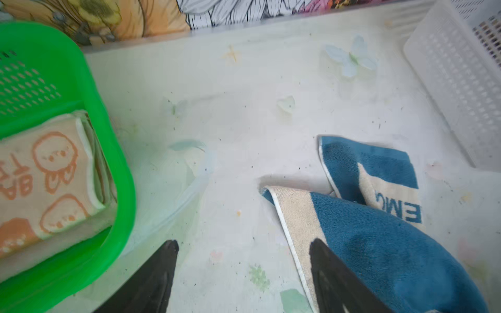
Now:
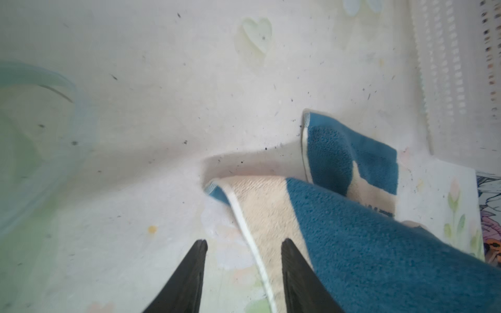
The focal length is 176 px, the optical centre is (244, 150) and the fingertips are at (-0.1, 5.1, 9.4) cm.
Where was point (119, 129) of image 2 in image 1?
[222, 162]
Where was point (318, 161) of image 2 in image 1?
[333, 167]
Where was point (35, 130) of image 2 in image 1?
[192, 164]
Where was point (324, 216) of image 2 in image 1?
[337, 215]
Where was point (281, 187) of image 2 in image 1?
[307, 196]
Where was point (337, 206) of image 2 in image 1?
[346, 209]
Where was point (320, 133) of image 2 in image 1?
[330, 148]
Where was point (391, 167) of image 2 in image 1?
[404, 165]
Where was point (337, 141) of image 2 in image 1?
[343, 151]
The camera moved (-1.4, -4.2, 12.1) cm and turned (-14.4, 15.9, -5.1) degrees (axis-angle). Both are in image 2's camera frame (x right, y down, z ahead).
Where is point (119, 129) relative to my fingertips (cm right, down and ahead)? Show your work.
Match in image 1: (222, 162)
Lens distortion: small
With the camera's turn undone = (222, 162) rotated by (14.4, -15.9, 5.1) degrees = (169, 112)
Parallax in x = 169 - 119 = 50 px
Pixels from centre = 169 - 244 = -75 px
Depth = (focal length × move right - pixels from centre × move ahead) / parallax = (176 × (-1.4) - (-75) × 12.1) / 50 = (-246.4 - (-907.5)) / 50 = 661.1 / 50 = 13.2 cm
Right of the camera = (x - centre x) × depth / focal length = (119 - 244) × 13.2 / 176 = -9.4 cm
Down from the camera = (y - centre y) × depth / focal length = (129 - 150) × 13.2 / 176 = -1.6 cm
Offset = (right, down, depth) - fingertips = (-9.4, -1.6, 13.2) - (-0.1, 5.1, 9.4) = (-9.3, -6.7, 3.8) cm
Between the fingers? no
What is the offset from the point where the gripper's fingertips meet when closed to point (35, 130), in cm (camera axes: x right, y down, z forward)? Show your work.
Match in image 1: (192, 164)
Lens distortion: small
With the camera's turn undone = (192, 164) rotated by (14.4, -15.9, 5.1) degrees = (132, 110)
Parallax in x = 132 - 35 = 97 px
Pixels from centre = 132 - 244 = -112 px
Depth = (focal length × move right - pixels from centre × move ahead) / parallax = (176 × (-1.4) - (-112) × 12.1) / 97 = (-246.4 - (-1355.2)) / 97 = 1108.8 / 97 = 11.4 cm
Right of the camera = (x - centre x) × depth / focal length = (35 - 244) × 11.4 / 176 = -13.5 cm
Down from the camera = (y - centre y) × depth / focal length = (130 - 150) × 11.4 / 176 = -1.3 cm
Offset = (right, down, depth) - fingertips = (-13.5, -1.3, 11.4) - (-0.1, 5.1, 9.4) = (-13.4, -6.4, 2.0) cm
Between the fingers? no
